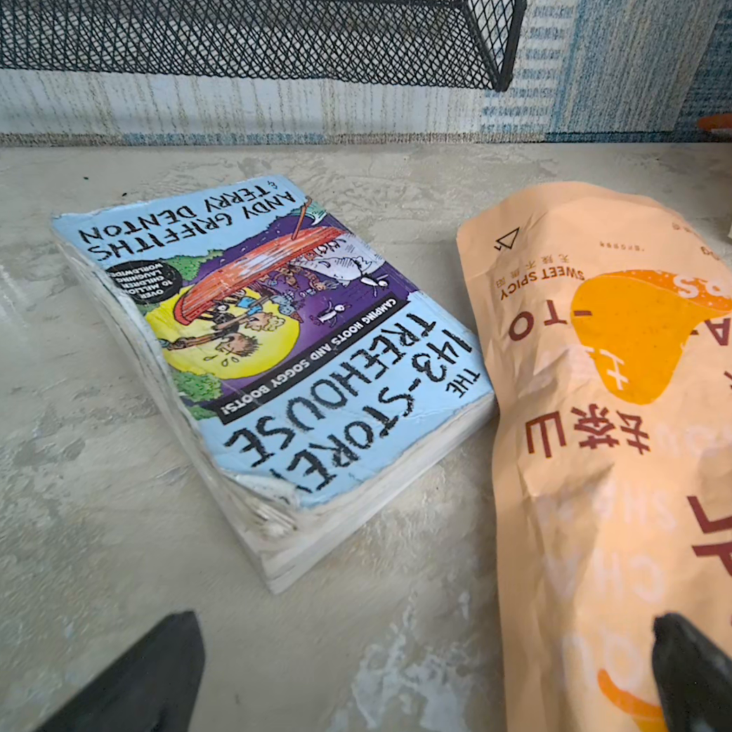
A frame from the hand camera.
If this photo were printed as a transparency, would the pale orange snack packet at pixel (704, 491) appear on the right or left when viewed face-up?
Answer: right
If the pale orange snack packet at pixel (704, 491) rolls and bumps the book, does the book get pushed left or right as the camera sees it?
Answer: left
